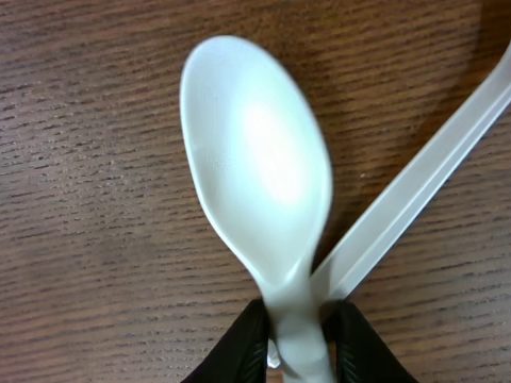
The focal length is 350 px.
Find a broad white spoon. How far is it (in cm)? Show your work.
Location: (253, 139)
Edges: (212, 226), (331, 193)
Size in pixels = sqrt((331 - 212)^2 + (226 - 193)^2) = 123 px
Real size ≈ 3.1 cm
Distance = focal length * real size / size in pixels = 350 * 3.1 / 123 = 8.8 cm
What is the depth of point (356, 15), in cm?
8.1
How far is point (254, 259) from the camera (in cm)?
8.8
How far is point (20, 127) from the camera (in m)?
0.089
